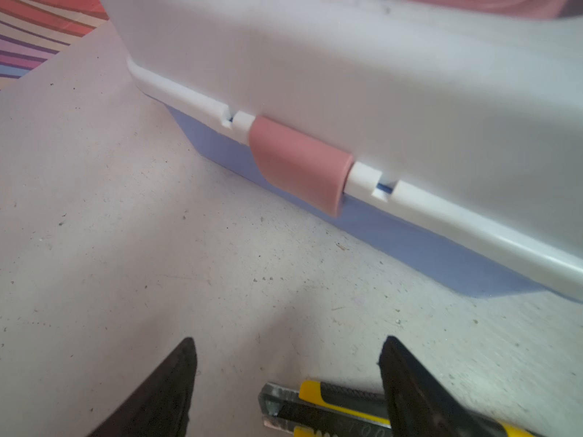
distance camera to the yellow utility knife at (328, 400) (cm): 13.2
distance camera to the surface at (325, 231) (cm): 17.4
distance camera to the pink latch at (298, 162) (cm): 9.8
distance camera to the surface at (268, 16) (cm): 7.4
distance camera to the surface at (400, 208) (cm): 9.3
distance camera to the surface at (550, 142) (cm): 5.7
